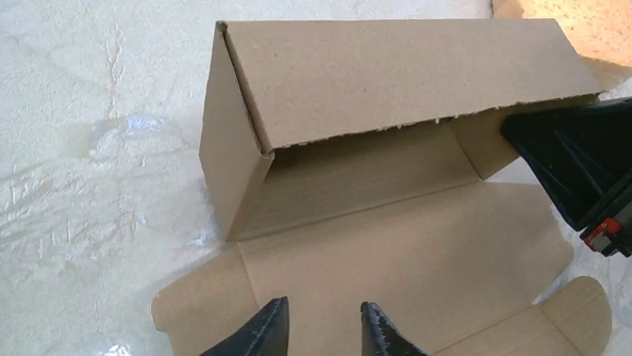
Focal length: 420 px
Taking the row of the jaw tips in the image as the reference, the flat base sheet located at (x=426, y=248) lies above it.
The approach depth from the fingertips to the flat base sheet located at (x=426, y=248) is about 8.9 centimetres.
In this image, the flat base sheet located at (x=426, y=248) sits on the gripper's right.
